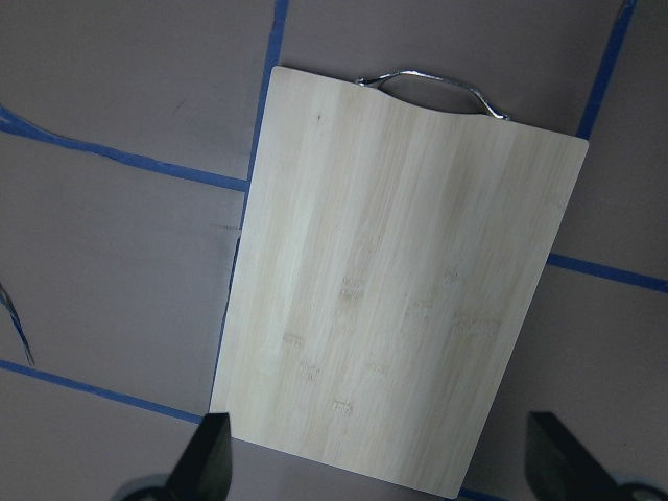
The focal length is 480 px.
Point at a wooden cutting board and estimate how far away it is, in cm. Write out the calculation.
Location: (400, 229)
Edges: (338, 466), (429, 111)
Apparent span = sqrt((429 - 338)^2 + (466 - 111)^2) = 366 px
Physical span ≈ 32.1 cm
Distance from the camera = focal length * physical span / apparent span = 480 * 32.1 / 366 = 42.1 cm
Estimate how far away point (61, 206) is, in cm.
43.1
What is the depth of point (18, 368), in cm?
48.2
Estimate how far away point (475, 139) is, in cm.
36.3
